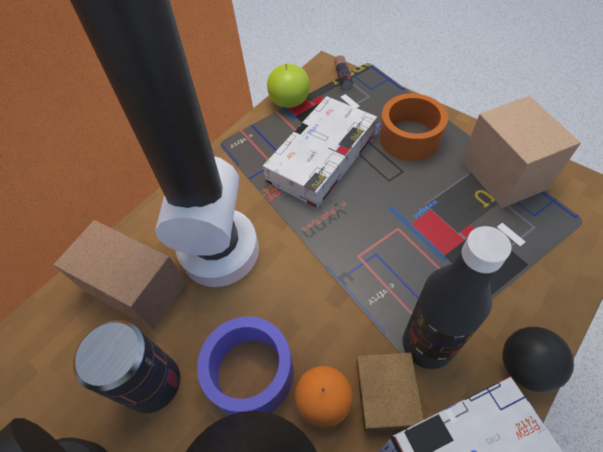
- Where along the depth axis is the can at 126,367, counting from the camera? No need to be exact. Tell me briefly.
- The camera depth at the can at 126,367 is 39 cm.
- Estimate the true distance between the can at 126,367 and the box at 320,151. No need to be exact. Use a full sentence.
- The can at 126,367 and the box at 320,151 sit about 38 cm from each other.
- How far into the scene is the spot at pixel 190,87, counting from the camera? No need to be exact. Use a full sentence.
- The picture puts the spot at pixel 190,87 at a depth of 35 cm.
- Distance of the box at 320,151 from the lens? No need to be exact. Use a full sentence.
- Judging by eye, the box at 320,151 is 62 cm from the camera.
